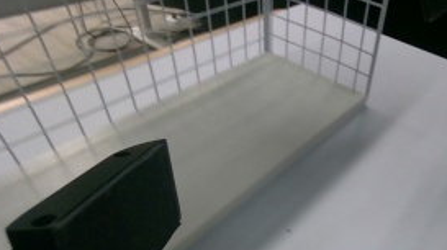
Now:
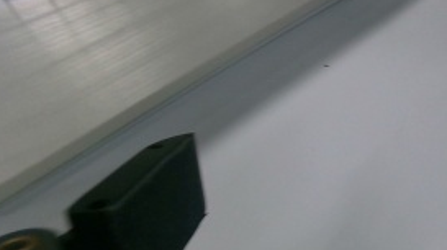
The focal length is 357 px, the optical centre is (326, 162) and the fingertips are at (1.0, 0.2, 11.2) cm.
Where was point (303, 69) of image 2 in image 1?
[269, 235]
